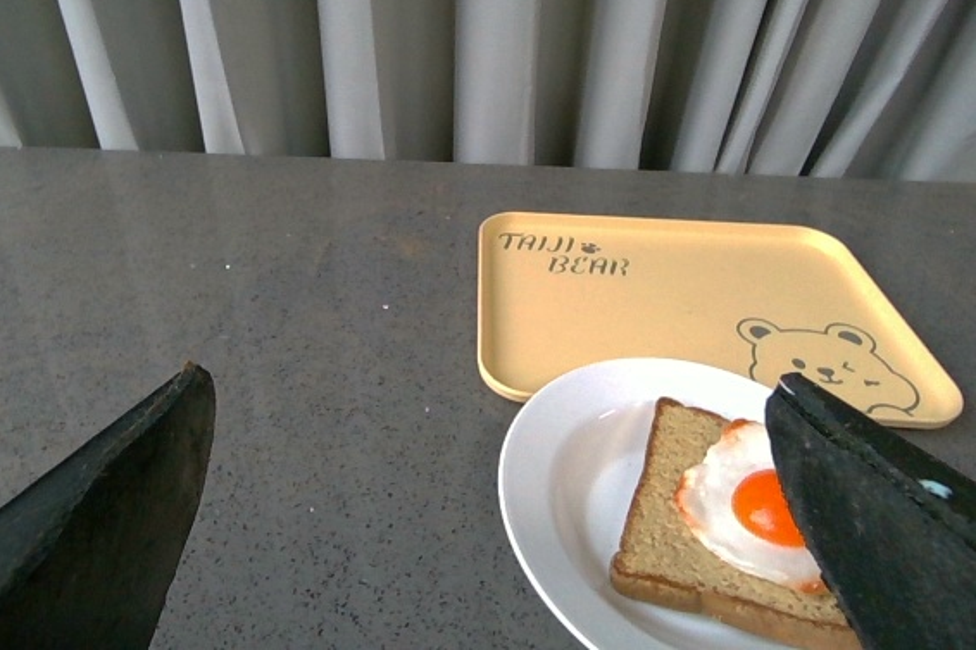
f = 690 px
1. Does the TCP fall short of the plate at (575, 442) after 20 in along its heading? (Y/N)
N
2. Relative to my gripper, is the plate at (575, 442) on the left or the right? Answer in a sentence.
Relative to the gripper, the plate at (575, 442) is on the right.
